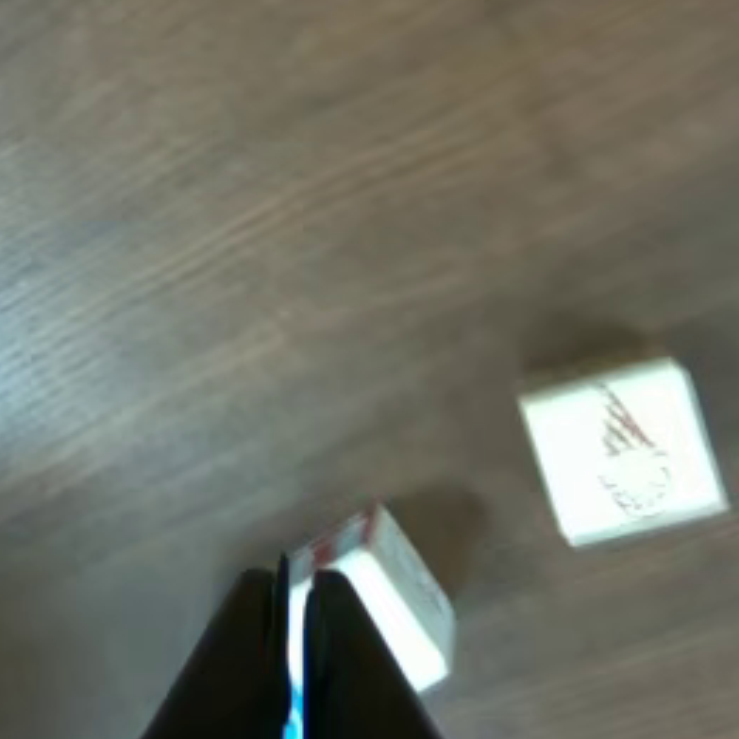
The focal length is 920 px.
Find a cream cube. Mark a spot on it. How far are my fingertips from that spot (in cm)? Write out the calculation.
Where the fingertips would meet: at (292, 613), depth ≈ 9.5 cm
Cream cube: at (615, 423), depth ≈ 17.4 cm
Ahead = object depth - fingertip depth = 17.4 - 9.5 = 7.9 cm
Right of the fingertips ≈ 6.1 cm
Down from the fingertips ≈ -0.7 cm
Total distance = sqrt(ahead^2 + right^2 + down^2) = sqrt(7.9^2 + 6.1^2 + (-0.7)^2) = 10.0 cm
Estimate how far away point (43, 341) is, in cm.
22.9
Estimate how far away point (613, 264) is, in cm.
19.9
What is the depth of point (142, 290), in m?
0.222
